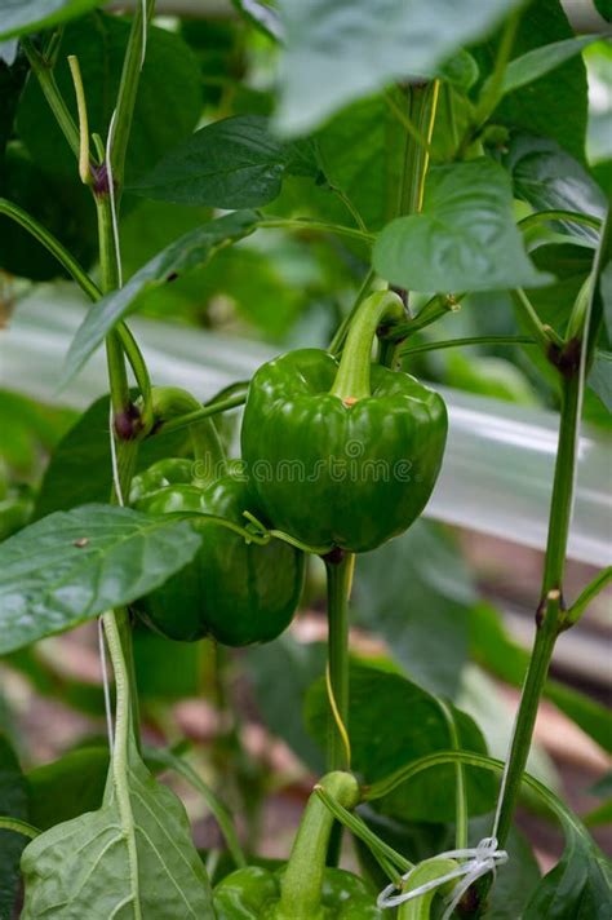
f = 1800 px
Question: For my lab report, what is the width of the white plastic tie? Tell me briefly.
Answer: 0.021 m or so.

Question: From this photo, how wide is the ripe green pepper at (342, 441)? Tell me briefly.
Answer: The ripe green pepper at (342, 441): about 0.085 m.

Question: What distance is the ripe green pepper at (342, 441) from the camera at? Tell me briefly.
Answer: Close to 0.744 m.

